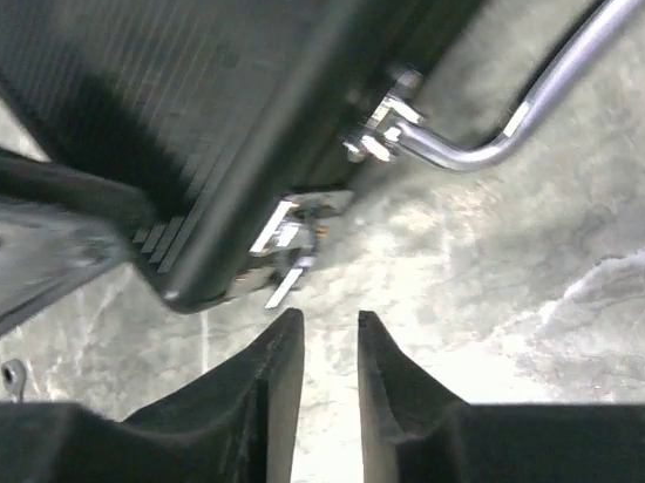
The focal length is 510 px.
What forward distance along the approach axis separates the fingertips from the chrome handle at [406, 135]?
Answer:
2.0 inches
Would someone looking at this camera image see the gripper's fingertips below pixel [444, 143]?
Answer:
Yes
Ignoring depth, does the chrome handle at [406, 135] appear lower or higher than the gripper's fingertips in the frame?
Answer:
Higher
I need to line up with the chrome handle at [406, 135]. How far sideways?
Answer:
Right: 0.9 inches
